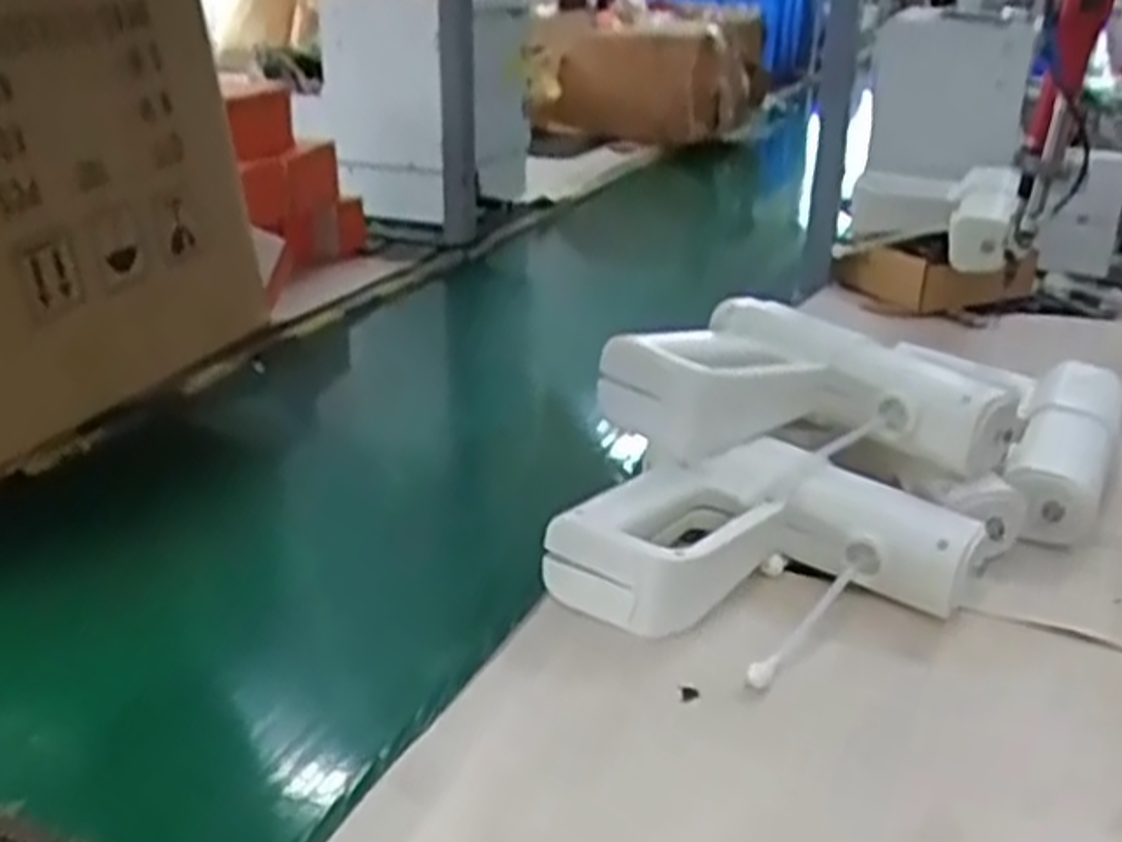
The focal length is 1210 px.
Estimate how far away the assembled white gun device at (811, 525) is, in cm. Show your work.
Opposite edges: (544, 582), (986, 534)
True span ~ 26.0 cm
Apparent span = sqrt((986 - 544)**2 + (582 - 534)**2) = 445 px
Depth = focal length * true span / apparent span = 1210 * 26.0 / 445 = 70.7 cm
